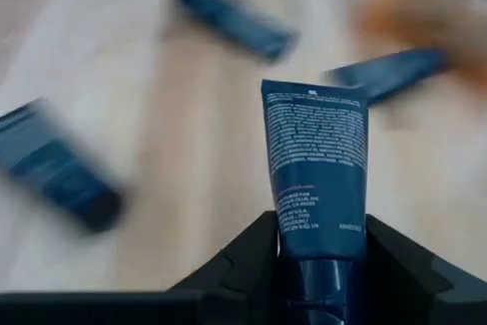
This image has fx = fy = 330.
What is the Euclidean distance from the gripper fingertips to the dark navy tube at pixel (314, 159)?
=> Around 1.2 inches to the dark navy tube at pixel (314, 159).
